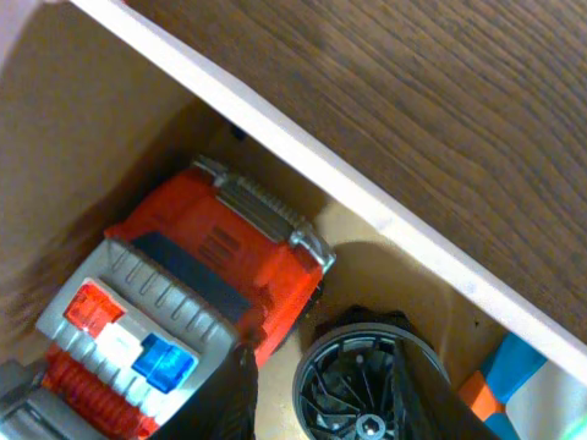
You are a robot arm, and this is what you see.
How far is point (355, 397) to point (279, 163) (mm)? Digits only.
86
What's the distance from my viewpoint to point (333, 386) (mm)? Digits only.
136
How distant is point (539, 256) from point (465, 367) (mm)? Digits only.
49
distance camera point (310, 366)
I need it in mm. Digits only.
136
